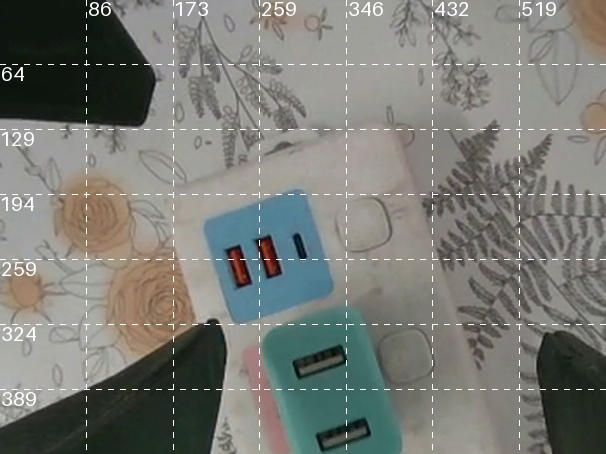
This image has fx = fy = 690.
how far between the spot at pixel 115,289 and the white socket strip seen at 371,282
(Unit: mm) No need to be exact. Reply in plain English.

The distance of the spot at pixel 115,289 from the white socket strip seen at 371,282 is about 101 millimetres.

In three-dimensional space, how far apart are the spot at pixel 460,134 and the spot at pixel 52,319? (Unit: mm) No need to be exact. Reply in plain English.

The distance from the spot at pixel 460,134 to the spot at pixel 52,319 is 162 millimetres.

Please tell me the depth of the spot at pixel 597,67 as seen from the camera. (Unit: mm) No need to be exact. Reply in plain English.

The distance between the lens and the spot at pixel 597,67 is 227 millimetres.

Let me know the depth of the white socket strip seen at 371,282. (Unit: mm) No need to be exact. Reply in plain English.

The z-distance from the camera to the white socket strip seen at 371,282 is 207 millimetres.

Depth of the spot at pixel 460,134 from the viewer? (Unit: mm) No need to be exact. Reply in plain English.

The distance from the camera to the spot at pixel 460,134 is 235 millimetres.

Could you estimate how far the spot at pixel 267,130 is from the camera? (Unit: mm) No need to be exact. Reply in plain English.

The distance between the lens and the spot at pixel 267,130 is 250 millimetres.

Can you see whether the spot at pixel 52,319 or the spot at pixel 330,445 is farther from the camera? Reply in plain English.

Between the spot at pixel 52,319 and the spot at pixel 330,445, the more distant from the lens is the spot at pixel 52,319.

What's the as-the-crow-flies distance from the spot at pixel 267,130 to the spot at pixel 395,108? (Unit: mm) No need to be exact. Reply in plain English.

The distance of the spot at pixel 267,130 from the spot at pixel 395,108 is about 47 millimetres.

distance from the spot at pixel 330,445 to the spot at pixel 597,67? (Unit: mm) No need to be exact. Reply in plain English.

The segment joining the spot at pixel 330,445 and the spot at pixel 597,67 has a length of 158 millimetres.

